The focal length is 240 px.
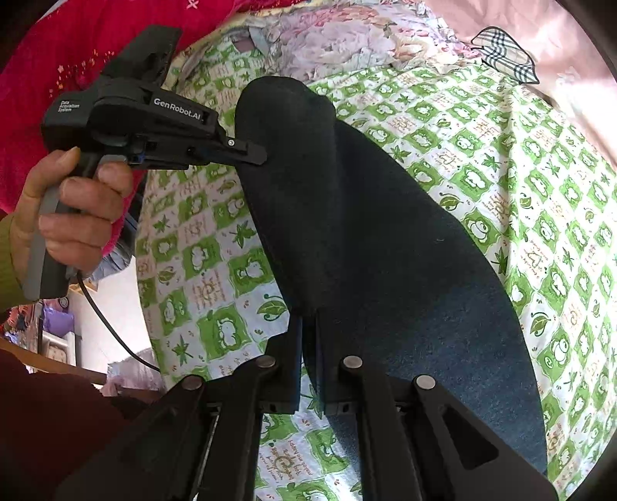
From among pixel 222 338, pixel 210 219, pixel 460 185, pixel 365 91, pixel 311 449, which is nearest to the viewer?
pixel 311 449

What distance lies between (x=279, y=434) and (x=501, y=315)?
181mm

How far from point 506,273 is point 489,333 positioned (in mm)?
76

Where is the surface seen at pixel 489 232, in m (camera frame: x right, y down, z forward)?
(0.174, -0.020, 0.174)

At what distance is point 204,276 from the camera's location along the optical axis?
0.699 ft

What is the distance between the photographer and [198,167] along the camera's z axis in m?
0.301

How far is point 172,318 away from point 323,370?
0.184m

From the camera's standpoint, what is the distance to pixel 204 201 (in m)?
0.263

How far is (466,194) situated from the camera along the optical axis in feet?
0.649

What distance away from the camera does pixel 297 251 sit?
0.558 ft

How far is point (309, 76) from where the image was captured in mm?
325

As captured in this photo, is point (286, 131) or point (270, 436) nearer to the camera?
point (270, 436)

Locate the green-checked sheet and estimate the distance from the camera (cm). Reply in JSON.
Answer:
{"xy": [501, 173], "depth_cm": 19.0}

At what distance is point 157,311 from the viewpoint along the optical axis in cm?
20.8

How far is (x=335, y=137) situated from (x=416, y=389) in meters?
0.234

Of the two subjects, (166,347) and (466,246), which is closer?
(466,246)

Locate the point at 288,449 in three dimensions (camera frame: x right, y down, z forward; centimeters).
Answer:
(-1.3, 14.5, 13.2)

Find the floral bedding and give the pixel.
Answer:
(339, 35)

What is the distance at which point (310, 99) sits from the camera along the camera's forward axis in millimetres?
243
